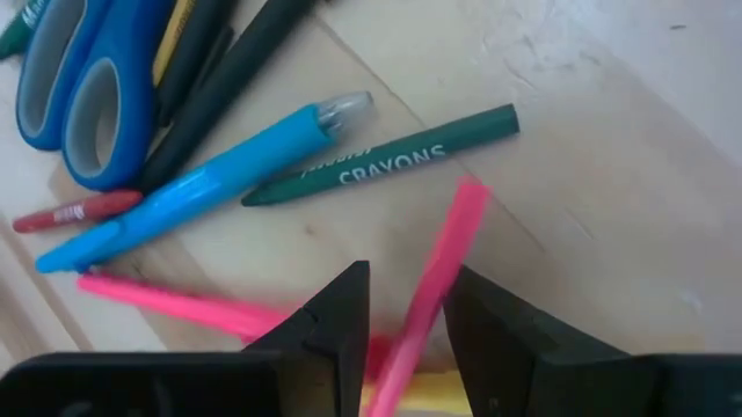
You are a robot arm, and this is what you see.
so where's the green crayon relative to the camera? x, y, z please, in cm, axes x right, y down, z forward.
0.3, -1.5, 10.6
